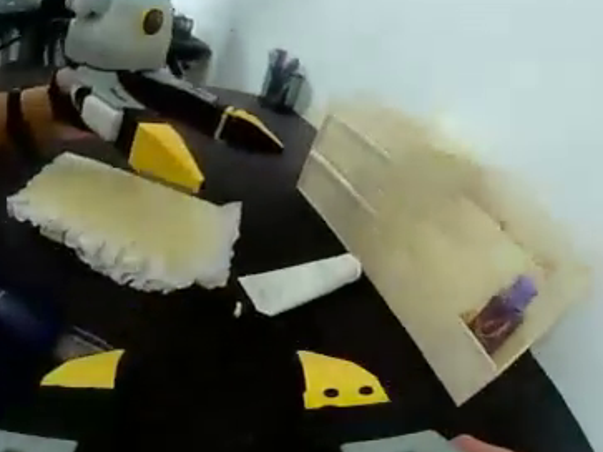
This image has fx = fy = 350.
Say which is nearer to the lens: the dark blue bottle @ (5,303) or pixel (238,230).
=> Pretty sure it's the dark blue bottle @ (5,303).
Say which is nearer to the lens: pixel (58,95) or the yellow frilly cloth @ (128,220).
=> Pretty sure it's pixel (58,95).
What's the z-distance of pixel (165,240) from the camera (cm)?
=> Roughly 26.3 centimetres.
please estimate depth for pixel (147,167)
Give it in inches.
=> Around 7.0 inches.
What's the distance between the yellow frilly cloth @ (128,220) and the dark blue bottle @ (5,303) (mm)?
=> It's about 131 millimetres.
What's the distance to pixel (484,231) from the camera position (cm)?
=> The camera is 37.2 centimetres from pixel (484,231).
